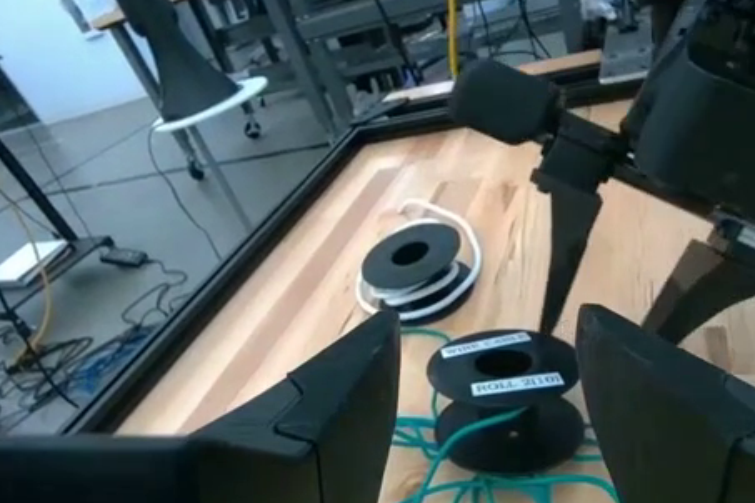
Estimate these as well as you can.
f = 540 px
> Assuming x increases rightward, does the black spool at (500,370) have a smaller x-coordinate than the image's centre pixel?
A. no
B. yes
A
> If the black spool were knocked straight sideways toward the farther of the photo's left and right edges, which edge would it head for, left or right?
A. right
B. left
B
